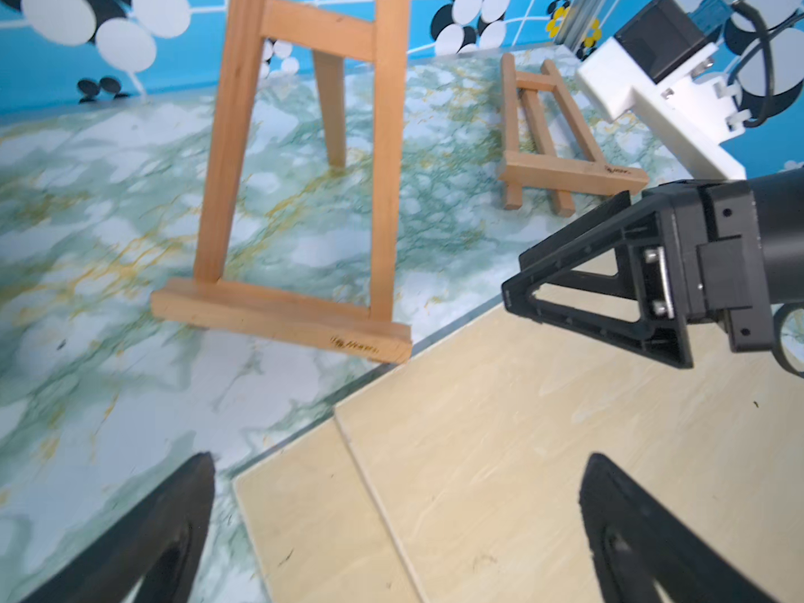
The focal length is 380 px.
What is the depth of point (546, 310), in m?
0.185
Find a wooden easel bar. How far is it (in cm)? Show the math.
Pixel: (340, 35)
Opposite edges: (263, 15), (373, 43)
Span in pixels = √((373 − 263)² + (43 − 15)²) = 114 px
Physical span ≈ 6.5 cm
Depth = focal length × physical span ÷ span in pixels = 380 × 6.5 ÷ 114 = 21.7 cm
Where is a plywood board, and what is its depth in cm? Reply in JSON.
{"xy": [332, 570], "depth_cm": 25.2}
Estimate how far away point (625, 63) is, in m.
0.179
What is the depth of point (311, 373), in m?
0.320
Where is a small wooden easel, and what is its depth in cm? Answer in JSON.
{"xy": [542, 171], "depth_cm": 44.6}
